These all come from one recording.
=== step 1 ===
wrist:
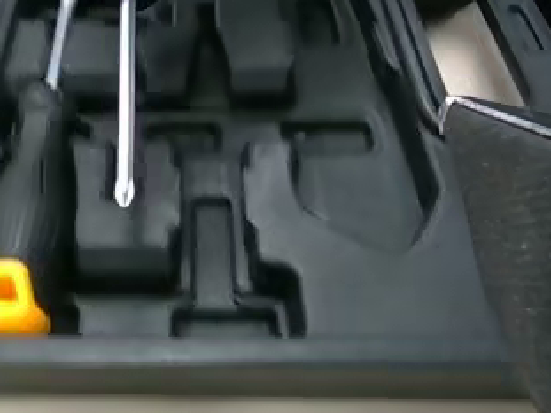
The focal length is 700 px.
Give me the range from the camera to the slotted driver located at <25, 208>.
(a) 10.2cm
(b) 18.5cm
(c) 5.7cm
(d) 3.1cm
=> (b)
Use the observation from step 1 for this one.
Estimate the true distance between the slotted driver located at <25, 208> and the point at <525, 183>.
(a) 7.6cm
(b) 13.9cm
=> (b)
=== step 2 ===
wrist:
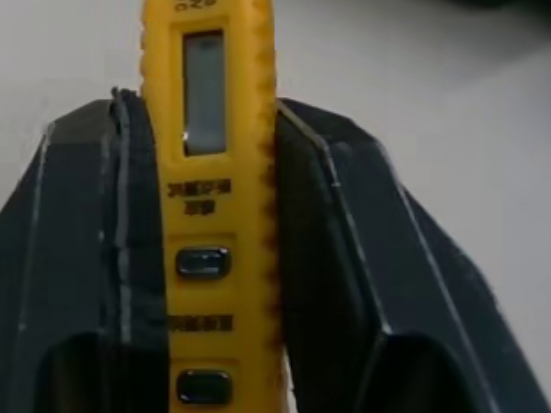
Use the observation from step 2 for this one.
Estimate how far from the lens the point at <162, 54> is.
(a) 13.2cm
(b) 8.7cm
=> (b)
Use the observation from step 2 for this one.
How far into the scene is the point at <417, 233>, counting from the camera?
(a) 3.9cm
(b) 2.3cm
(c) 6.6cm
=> (c)
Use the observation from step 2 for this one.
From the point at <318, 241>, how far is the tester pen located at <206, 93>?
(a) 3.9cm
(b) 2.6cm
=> (b)
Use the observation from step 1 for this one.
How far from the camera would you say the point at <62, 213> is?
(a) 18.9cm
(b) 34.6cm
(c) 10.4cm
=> (a)
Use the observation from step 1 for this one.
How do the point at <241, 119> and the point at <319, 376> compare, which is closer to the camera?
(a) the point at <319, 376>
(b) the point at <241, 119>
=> (a)
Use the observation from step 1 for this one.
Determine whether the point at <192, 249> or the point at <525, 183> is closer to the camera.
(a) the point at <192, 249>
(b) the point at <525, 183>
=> (b)
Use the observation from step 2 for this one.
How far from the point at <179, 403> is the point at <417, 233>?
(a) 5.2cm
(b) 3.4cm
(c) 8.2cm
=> (b)
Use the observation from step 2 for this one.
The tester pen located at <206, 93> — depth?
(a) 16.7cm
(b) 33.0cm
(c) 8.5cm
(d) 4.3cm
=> (c)
